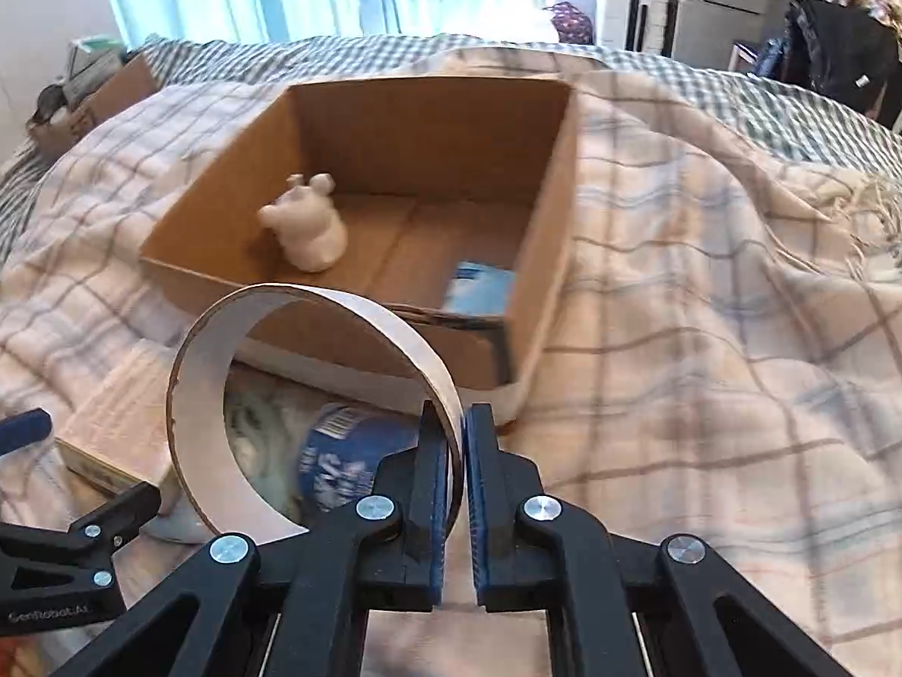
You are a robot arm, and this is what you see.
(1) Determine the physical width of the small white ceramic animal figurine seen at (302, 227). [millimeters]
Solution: 48 mm
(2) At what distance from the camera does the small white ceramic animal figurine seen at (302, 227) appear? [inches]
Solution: 12 in
